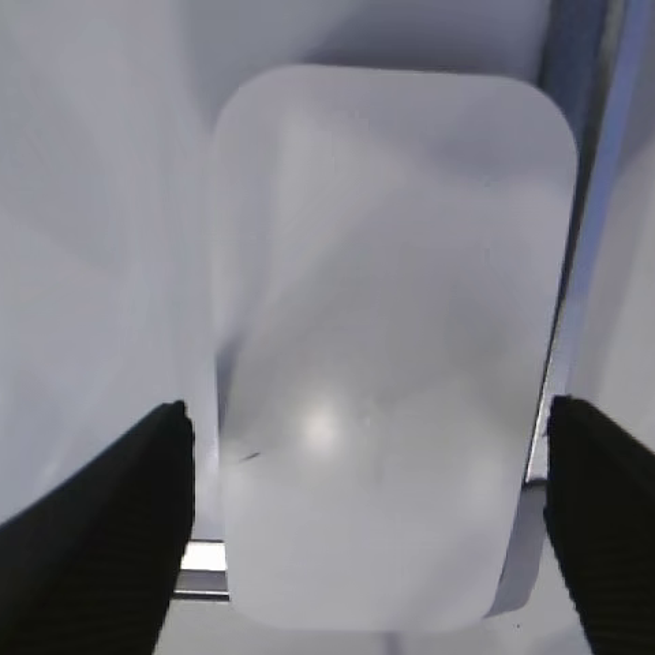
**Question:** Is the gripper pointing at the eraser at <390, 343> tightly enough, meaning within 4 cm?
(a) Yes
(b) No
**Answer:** (a)

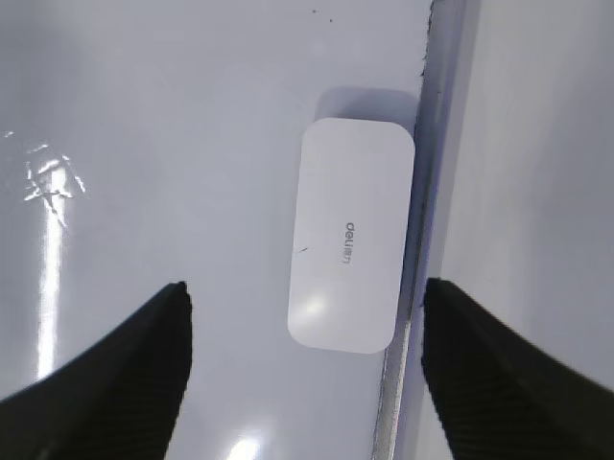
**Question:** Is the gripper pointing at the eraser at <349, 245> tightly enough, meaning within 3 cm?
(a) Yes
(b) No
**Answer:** (b)

